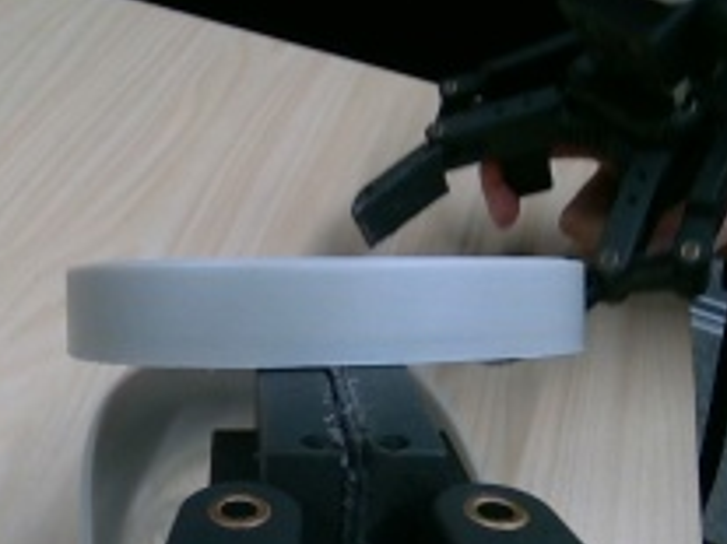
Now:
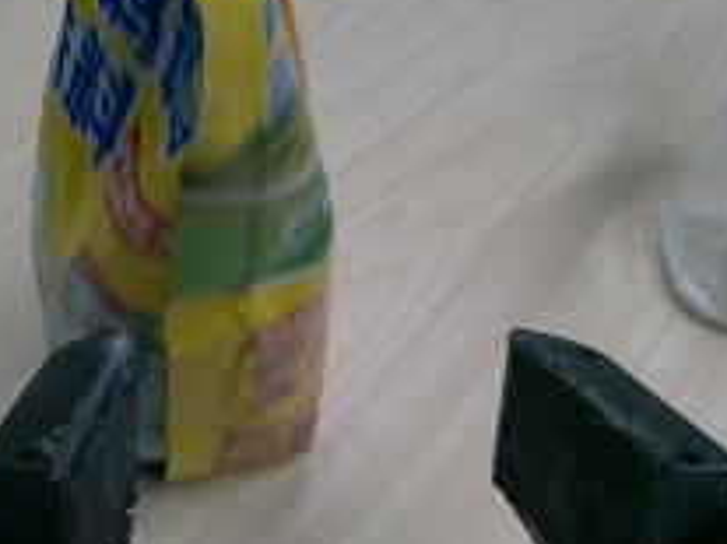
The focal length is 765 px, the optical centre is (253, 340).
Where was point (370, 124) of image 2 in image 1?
out of view
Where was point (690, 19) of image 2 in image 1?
[197, 197]
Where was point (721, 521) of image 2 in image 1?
on the gripper
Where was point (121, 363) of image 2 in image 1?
on the gripper
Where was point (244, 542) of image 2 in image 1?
out of view
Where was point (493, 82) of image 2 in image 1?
out of view
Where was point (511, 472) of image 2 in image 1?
on the gripper
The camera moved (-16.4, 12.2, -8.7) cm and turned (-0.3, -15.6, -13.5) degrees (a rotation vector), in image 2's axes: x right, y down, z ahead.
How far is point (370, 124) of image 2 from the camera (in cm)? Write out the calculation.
Match in image 1: out of view, so can't triangulate
Depth by eye ≈ 34.7 cm
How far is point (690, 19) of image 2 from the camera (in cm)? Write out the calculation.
Match in image 1: (197, 197)
Lens distortion: small
Corrected for the turn = (197, 197) rotated by (0.3, 15.6, 13.5) degrees = (442, 205)
Parallax in x = 442 - 690 = -248 px
Pixels from centre = 442 - 253 = 189 px
Depth = (focal length · move right - pixels from centre · move ahead) / parallax = (765 · (-16.4) - 189 · (-8.7)) / (-248) = (-12546 - (-1644.3)) / (-248) = -10901.7 / (-248) = 44.0 cm
